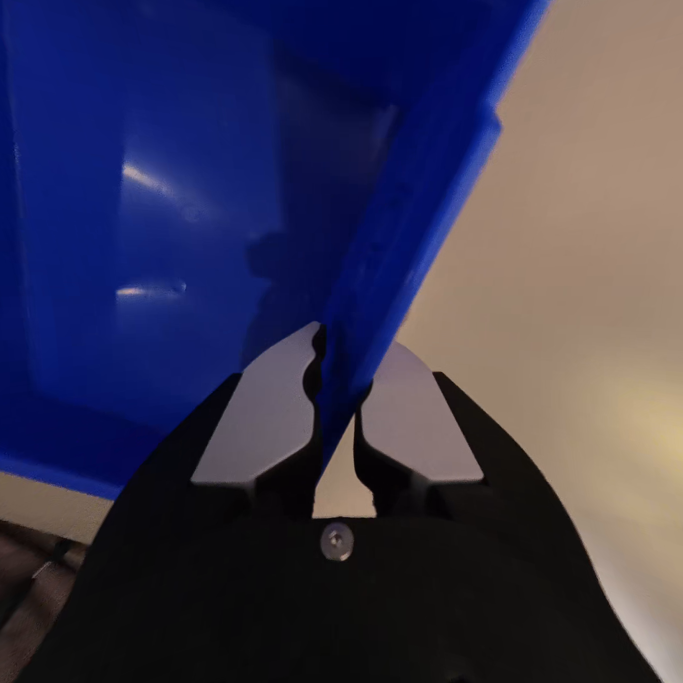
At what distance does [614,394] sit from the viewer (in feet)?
0.682

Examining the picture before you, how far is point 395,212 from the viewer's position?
0.106 m

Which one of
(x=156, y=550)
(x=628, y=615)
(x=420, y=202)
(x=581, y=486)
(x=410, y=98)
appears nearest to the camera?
(x=156, y=550)

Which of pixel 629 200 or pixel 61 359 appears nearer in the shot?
pixel 629 200

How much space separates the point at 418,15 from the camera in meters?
0.089

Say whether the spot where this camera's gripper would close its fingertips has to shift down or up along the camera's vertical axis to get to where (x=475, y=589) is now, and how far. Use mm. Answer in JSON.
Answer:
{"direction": "down", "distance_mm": 45}

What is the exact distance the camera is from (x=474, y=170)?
0.070 metres

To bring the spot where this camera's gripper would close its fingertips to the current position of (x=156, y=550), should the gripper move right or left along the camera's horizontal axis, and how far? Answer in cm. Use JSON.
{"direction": "left", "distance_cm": 3.3}

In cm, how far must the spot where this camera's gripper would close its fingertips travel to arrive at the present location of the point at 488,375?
12.5

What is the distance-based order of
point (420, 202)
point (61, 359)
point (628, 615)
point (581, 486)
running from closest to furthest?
1. point (420, 202)
2. point (61, 359)
3. point (581, 486)
4. point (628, 615)

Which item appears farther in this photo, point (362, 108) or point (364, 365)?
point (362, 108)

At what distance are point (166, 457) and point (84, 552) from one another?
0.408 meters

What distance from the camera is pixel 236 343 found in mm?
199

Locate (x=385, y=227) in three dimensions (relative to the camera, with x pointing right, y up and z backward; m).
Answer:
(0.017, 0.044, -0.110)

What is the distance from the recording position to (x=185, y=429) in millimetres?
76

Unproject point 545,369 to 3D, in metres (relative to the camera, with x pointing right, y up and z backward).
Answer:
(0.143, -0.019, -0.201)

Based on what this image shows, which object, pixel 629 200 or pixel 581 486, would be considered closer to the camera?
pixel 629 200

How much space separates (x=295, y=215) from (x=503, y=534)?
0.163m

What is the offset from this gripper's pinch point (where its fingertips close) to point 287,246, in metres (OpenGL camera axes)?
(-0.031, 0.050, -0.024)

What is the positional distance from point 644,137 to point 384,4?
0.148 metres

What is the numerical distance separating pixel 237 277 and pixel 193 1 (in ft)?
0.398

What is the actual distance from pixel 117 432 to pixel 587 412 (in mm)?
362

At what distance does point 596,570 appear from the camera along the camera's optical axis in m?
0.300

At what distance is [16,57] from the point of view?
13.4 cm

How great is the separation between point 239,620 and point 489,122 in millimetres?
107

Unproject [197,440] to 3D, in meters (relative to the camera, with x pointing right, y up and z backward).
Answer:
(-0.037, -0.025, -0.073)

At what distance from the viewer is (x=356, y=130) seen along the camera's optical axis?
14.4 cm
